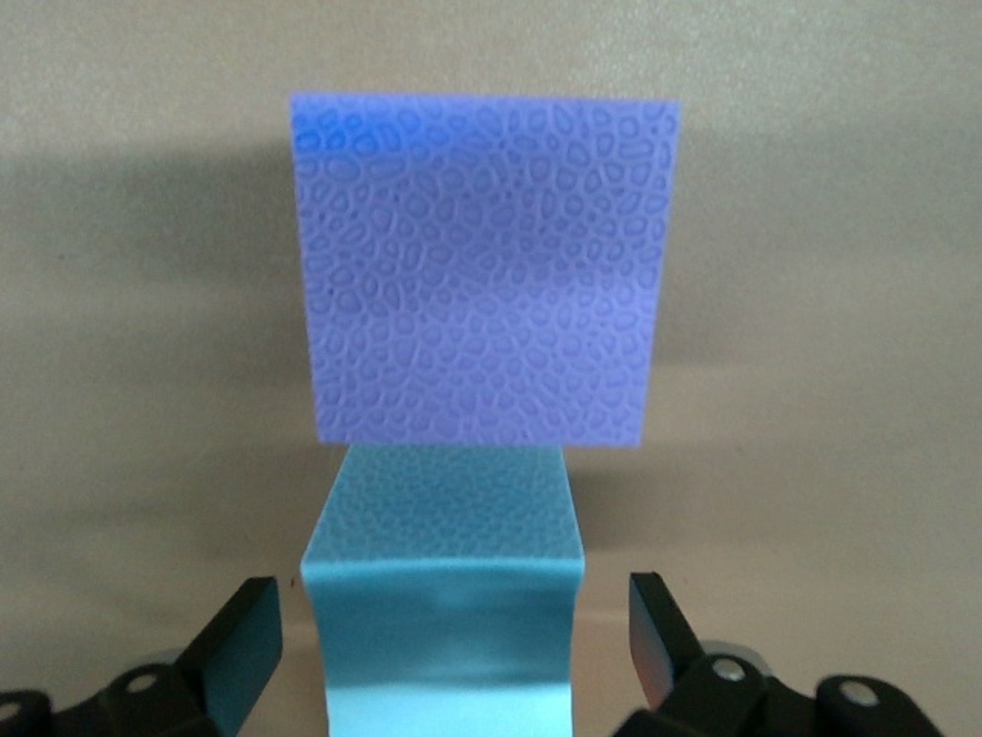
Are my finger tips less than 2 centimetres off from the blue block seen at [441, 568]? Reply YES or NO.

NO

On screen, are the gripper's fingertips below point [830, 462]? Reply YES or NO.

YES

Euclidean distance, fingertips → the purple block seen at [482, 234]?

Roughly 10.8 centimetres

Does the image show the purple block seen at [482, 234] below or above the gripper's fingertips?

Above

